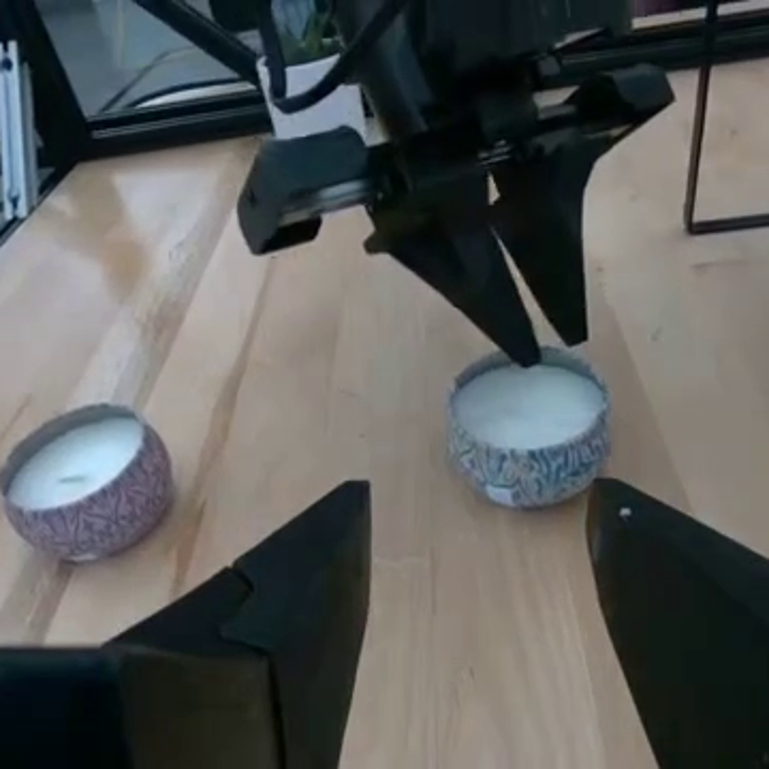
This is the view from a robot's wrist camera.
After the wrist spins the camera 360 degrees about its viewing axis, where does the white candle at (82, 460) appear, left or right? Left
Suppose the picture is shown in a mirror. Does the white candle at (82, 460) then appear on the left? No
